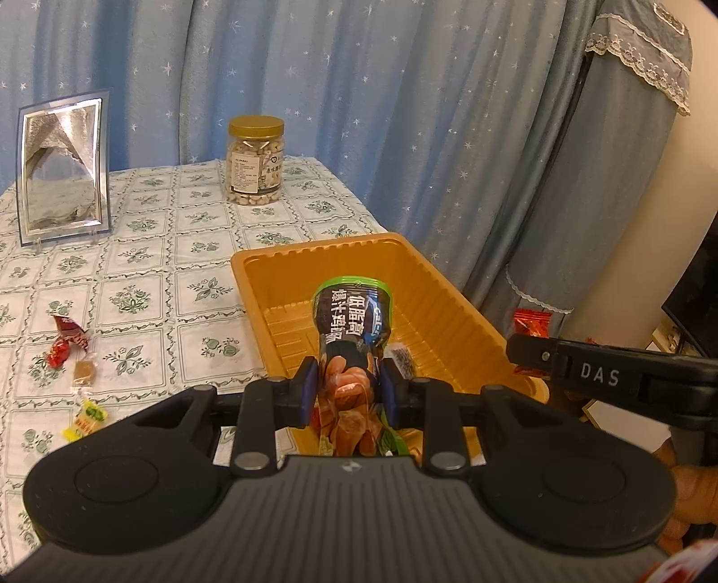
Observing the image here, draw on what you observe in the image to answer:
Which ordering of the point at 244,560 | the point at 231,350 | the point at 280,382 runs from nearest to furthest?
the point at 244,560 → the point at 280,382 → the point at 231,350

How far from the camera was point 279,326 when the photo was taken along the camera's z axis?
0.347m

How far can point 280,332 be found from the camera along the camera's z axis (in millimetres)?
340

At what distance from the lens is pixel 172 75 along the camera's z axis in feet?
1.716

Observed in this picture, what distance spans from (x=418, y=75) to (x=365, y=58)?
0.495ft

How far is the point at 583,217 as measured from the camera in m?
0.929

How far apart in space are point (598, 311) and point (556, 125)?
0.848m

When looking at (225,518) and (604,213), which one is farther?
(604,213)

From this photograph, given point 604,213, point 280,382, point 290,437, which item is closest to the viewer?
point 280,382

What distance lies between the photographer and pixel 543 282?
1.126m

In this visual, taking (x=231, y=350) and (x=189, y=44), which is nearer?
(x=231, y=350)

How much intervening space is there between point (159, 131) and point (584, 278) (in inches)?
56.13

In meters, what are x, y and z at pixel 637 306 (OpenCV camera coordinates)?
(1.239, 0.098, 1.049)

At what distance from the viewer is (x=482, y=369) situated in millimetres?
303

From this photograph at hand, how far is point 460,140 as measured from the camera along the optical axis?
103.5 centimetres

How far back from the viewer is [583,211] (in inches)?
36.25

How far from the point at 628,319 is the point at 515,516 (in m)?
1.598

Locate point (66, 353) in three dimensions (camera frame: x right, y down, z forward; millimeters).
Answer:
(-284, 70, 240)

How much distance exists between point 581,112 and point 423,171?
0.634 m

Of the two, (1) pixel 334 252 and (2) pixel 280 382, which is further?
(1) pixel 334 252

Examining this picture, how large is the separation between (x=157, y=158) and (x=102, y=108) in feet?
0.967

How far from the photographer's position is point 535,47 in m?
0.791

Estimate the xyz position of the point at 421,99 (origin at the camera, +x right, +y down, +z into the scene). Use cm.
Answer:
(19.1, -49.4, 79.3)
